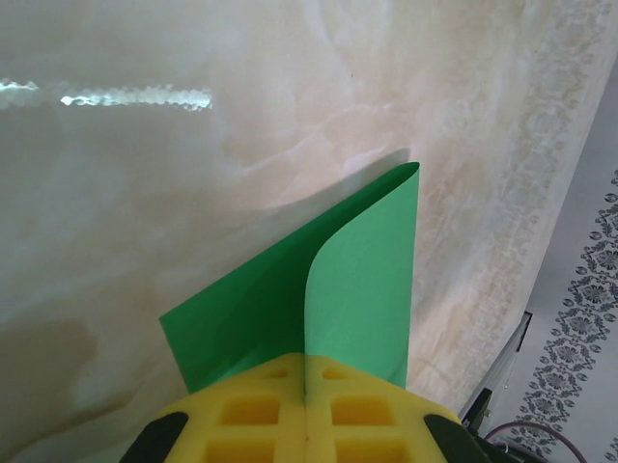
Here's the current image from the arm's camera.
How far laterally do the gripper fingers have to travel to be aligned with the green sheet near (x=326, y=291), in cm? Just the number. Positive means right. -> 0.6
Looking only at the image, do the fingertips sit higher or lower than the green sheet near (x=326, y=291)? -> lower
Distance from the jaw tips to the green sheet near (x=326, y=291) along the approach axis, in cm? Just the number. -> 2.3
